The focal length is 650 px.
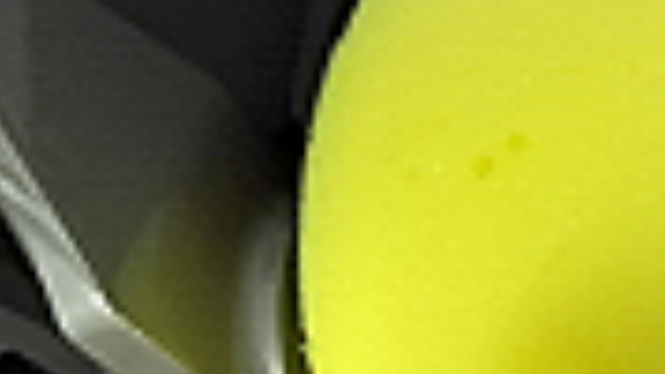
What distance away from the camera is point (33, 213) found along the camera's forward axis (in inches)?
4.96

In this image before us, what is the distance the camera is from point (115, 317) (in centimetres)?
12.2

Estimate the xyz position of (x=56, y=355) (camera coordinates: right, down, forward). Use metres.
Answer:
(-0.055, 0.034, 0.130)

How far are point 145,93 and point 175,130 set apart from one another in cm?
1.1

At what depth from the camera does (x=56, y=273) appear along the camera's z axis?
12.4cm

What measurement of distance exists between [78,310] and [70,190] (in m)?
0.02

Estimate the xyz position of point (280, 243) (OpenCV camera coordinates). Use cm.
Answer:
(-1.2, 1.3, 15.1)

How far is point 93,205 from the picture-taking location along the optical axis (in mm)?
130

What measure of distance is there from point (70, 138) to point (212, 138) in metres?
0.03

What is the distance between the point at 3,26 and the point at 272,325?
3.26 inches

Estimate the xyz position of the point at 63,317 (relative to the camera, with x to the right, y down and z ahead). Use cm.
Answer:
(-5.1, 2.5, 12.4)

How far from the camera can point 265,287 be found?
0.14 meters

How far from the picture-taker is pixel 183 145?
15.0 cm

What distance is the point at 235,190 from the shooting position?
15.3 centimetres

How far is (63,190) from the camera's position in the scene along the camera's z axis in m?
0.13

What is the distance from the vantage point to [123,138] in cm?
14.2
